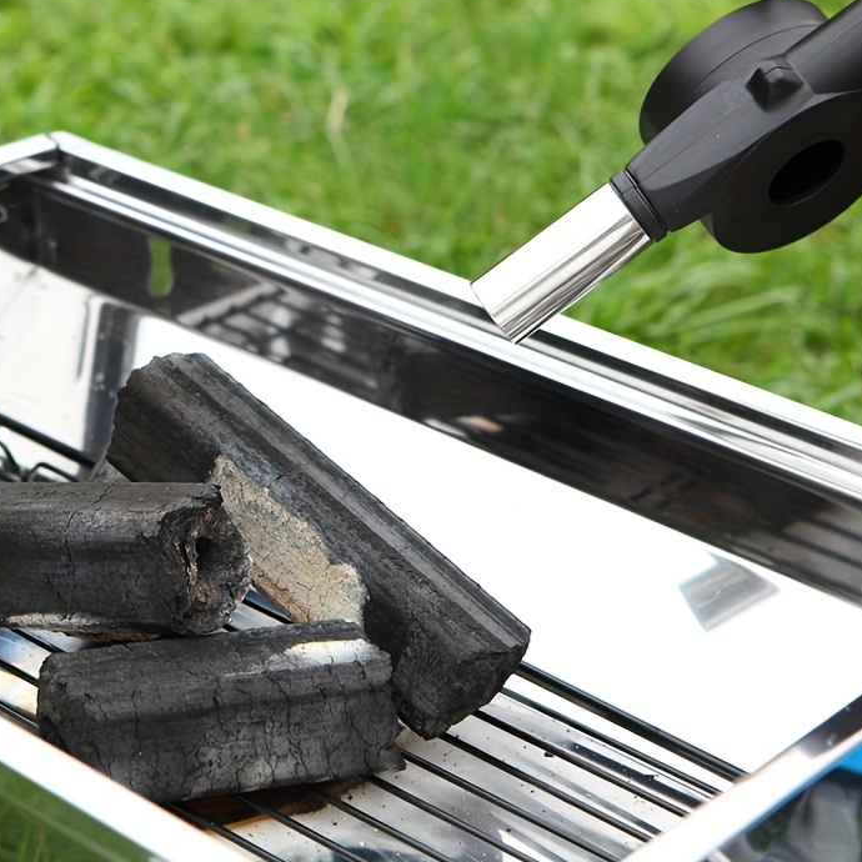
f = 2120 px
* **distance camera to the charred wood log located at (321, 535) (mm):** 718
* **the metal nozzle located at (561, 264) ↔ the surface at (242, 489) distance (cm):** 14.4
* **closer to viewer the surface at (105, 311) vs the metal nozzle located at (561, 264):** metal nozzle located at (561, 264)
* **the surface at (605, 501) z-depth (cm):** 78.6
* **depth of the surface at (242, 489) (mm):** 734
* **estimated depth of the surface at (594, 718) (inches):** 28.7
